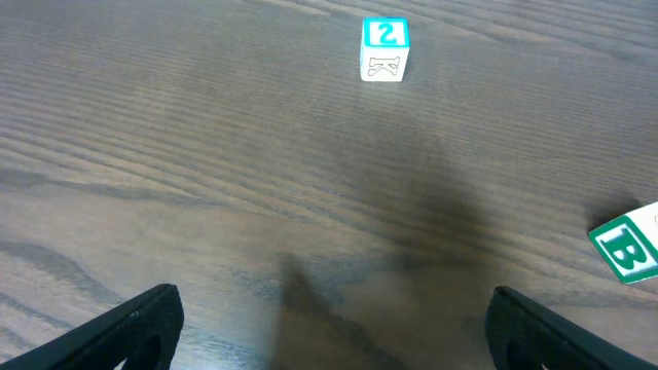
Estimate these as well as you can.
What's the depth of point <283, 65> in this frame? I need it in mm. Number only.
246

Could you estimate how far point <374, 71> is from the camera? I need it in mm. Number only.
228

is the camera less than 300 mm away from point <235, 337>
Yes

